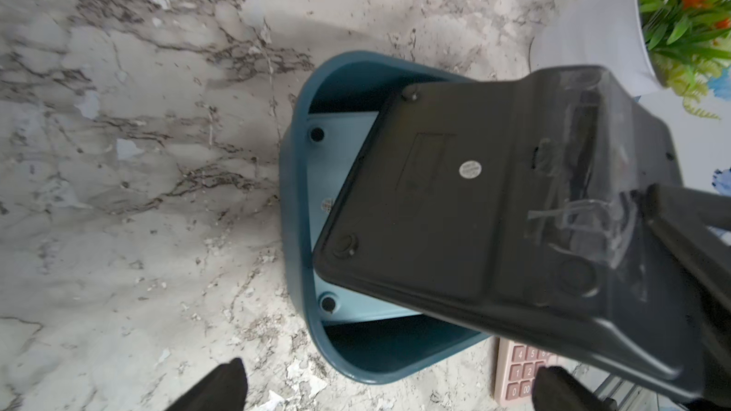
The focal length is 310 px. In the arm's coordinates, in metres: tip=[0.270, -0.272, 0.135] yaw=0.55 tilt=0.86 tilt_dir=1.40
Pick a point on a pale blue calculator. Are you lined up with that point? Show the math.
Pale blue calculator: pixel (339, 137)
Spot straight below the gripper: (314, 340)
Gap right in the image ≈ 0.022 m
Gap up in the image ≈ 0.098 m
Image right, in the arm's axes = (cos(yaw), sin(yaw)) = (cos(0.55), sin(0.55)) = (0.853, 0.523)
Image up, in the arm's axes = (-sin(yaw), cos(yaw)) = (-0.523, 0.853)
Move = gap right × image right + gap up × image up = 0.022 × (0.853, 0.523) + 0.098 × (-0.523, 0.853) = (-0.032, 0.095) m
Goal = tip + move = (0.270, -0.272) + (-0.032, 0.095) = (0.238, -0.177) m
Distance to move = √((-0.032)² + 0.095²) = 0.100 m
Lined up (within 0.02 m)? 0.100 ≥ 0.02, so no
